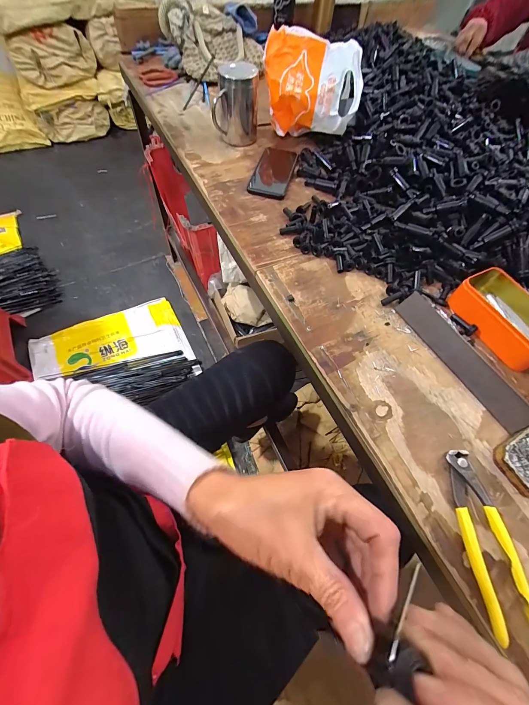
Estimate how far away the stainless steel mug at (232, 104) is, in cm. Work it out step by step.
Edges: (237, 61), (234, 147)
True span ~ 17.6 cm
Apparent span = sqrt((237 - 234)**2 + (147 - 61)**2) = 86 px
Focal length ~ 300 px
Depth = focal length * true span / apparent span = 300 * 17.6 / 86 = 61.4 cm
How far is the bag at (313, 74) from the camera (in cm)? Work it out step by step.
Edges: (296, 26), (296, 136)
True span ~ 22.7 cm
Apparent span = 136 - 26 = 110 px
Depth = focal length * true span / apparent span = 300 * 22.7 / 110 = 61.9 cm
